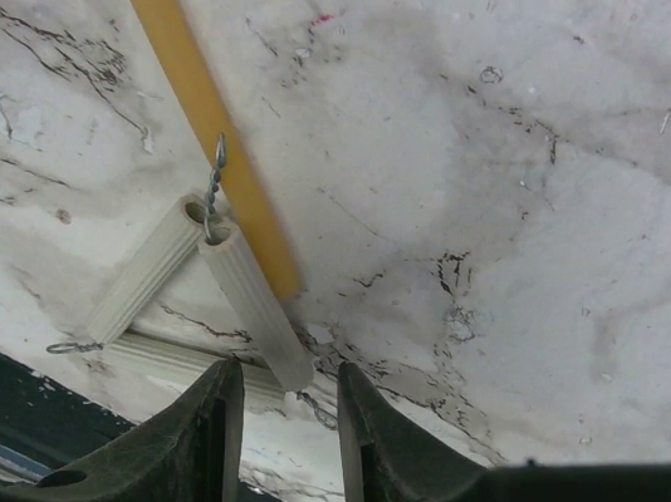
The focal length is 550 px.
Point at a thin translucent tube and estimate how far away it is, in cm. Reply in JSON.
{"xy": [170, 244], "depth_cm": 13.7}
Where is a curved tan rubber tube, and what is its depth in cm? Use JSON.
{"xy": [277, 270], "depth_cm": 13.7}
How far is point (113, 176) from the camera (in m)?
0.13
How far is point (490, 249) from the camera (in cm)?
12.6
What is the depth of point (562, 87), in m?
0.10
